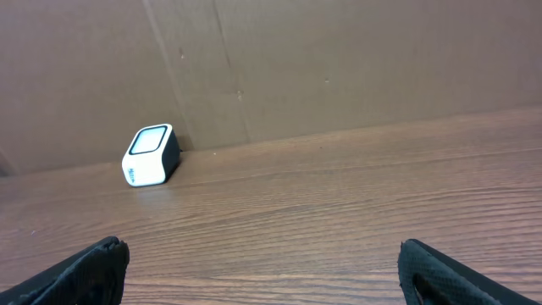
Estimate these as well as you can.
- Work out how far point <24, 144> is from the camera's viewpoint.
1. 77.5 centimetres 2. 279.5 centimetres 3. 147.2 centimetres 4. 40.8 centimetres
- 1.
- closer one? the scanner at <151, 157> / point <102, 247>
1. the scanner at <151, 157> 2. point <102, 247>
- 2.
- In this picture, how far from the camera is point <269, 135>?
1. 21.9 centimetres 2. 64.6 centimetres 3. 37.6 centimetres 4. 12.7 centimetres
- 2.
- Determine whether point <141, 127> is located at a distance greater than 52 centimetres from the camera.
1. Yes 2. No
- 1.
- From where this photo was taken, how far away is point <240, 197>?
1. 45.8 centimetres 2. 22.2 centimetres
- 1.
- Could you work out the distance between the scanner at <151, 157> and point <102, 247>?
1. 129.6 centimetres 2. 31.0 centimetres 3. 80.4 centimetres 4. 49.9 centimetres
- 4.
